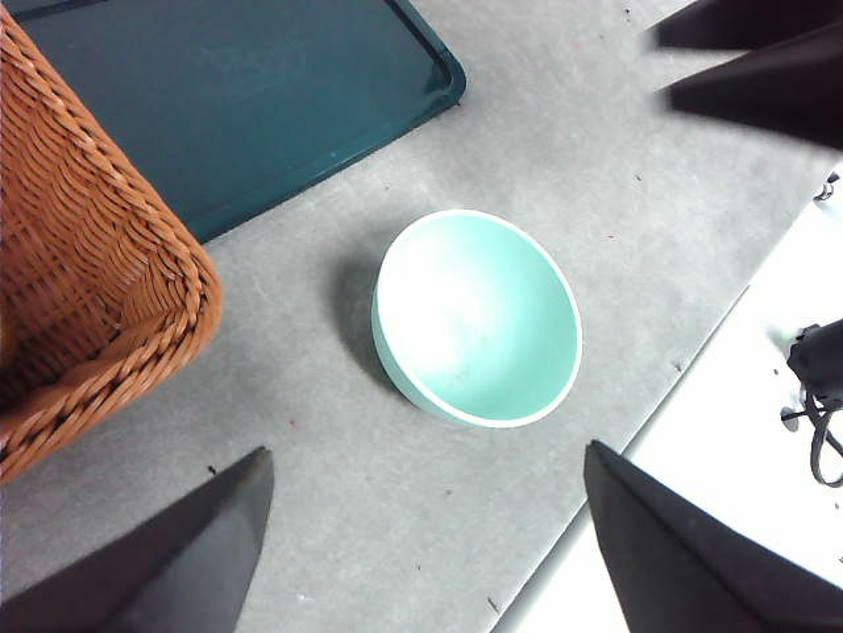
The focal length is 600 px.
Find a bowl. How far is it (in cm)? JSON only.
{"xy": [478, 318], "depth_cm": 37.6}
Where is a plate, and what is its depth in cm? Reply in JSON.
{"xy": [223, 92], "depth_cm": 35.1}
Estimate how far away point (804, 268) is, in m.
0.55
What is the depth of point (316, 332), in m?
0.33
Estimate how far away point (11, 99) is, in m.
0.26
